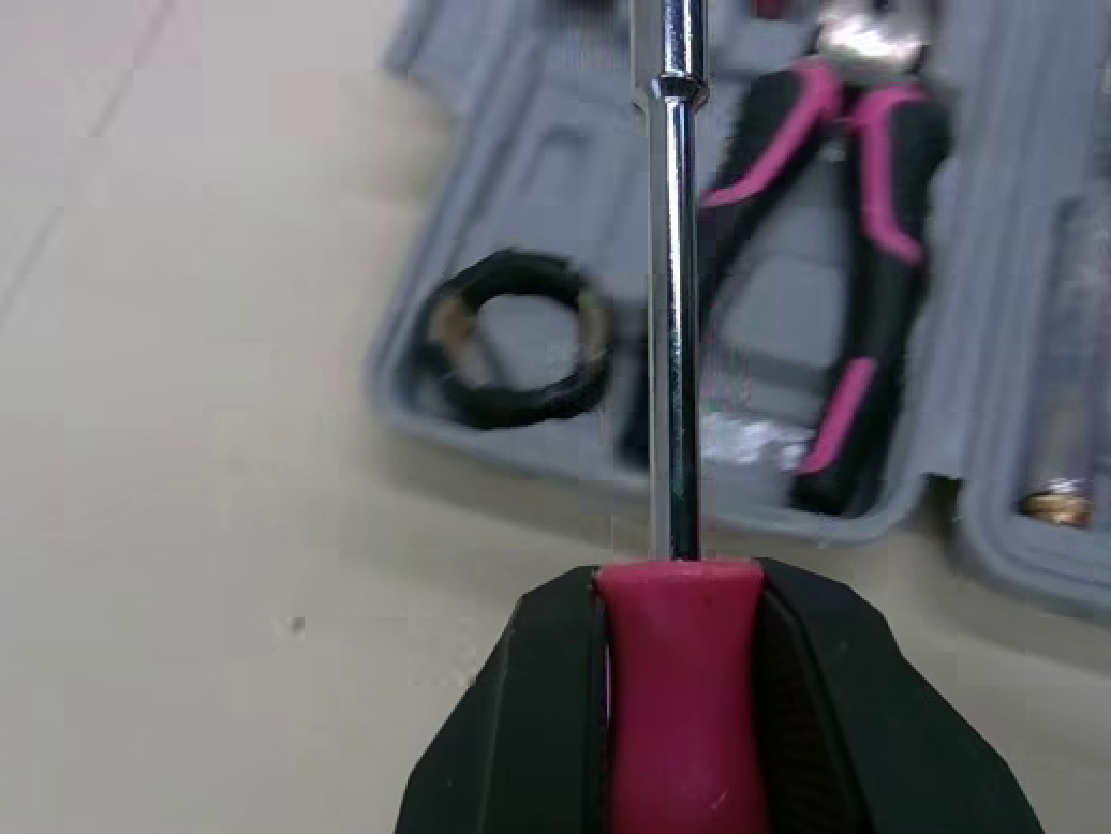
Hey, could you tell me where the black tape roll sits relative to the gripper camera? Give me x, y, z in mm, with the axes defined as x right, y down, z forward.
[-24, -58, 201]
